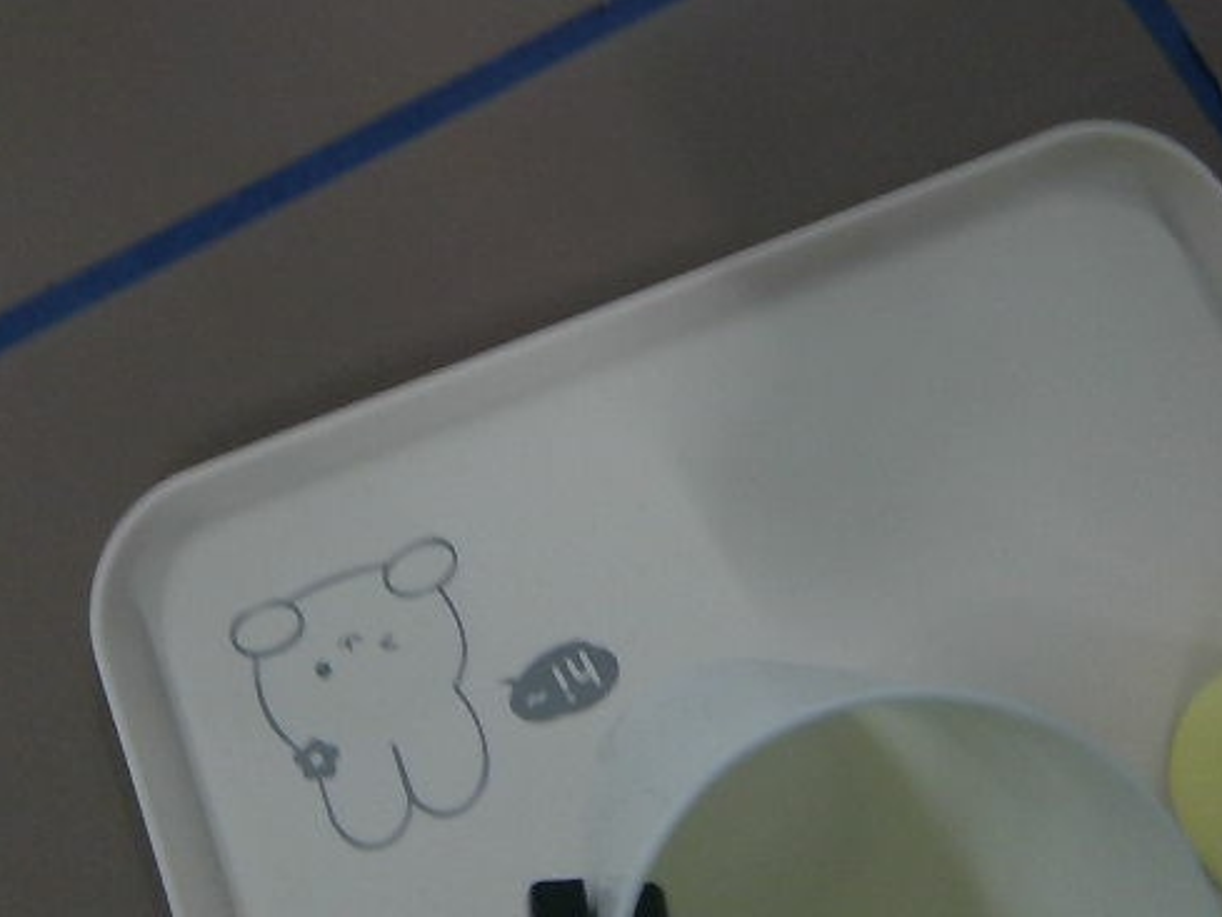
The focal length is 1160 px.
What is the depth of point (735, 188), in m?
0.315
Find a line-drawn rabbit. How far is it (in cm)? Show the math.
Position in the image: (351, 695)
Edge pixels: (335, 575), (436, 815)
Size in the image = √((436 − 335)² + (815 − 575)²) = 260 px
Physical size ≈ 6.3 cm
Distance = focal length × physical size ÷ size in the image = 1160 × 6.3 ÷ 260 = 28.1 cm
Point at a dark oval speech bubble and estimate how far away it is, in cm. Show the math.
Position in the image: (563, 678)
Edge pixels: (510, 696), (617, 664)
Size in the image = √((617 − 510)² + (696 − 664)²) = 112 px
Physical size ≈ 2.8 cm
Distance = focal length × physical size ÷ size in the image = 1160 × 2.8 ÷ 112 = 29.0 cm
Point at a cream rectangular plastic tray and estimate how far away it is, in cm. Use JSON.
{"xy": [913, 421], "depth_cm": 30.0}
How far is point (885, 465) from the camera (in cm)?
29.8
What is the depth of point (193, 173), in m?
0.319
